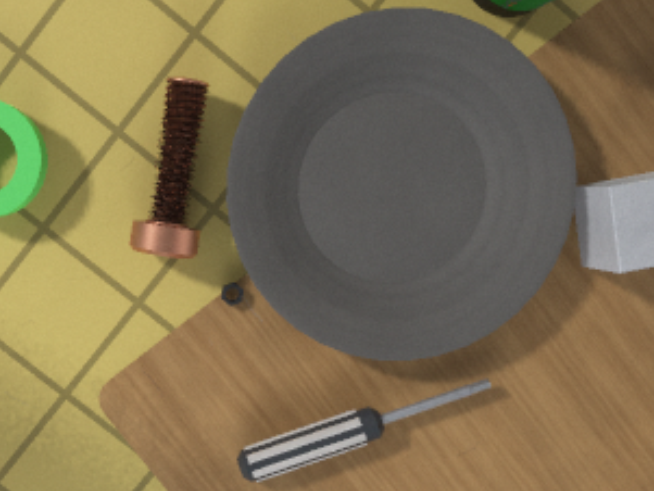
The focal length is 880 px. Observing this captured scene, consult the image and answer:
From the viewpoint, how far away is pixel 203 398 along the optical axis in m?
0.414

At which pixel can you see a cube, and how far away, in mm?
(639, 220), 401 mm

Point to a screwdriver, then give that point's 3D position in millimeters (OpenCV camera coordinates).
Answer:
(333, 435), at (3, 88, 408)

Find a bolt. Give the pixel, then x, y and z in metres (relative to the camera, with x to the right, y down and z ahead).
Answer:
(172, 174), at (-0.068, -0.031, 0.383)

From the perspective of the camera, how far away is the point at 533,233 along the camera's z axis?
417mm

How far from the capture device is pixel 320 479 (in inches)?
16.73

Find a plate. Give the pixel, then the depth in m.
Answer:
(400, 183), 0.418 m

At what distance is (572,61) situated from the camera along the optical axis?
43.1 centimetres
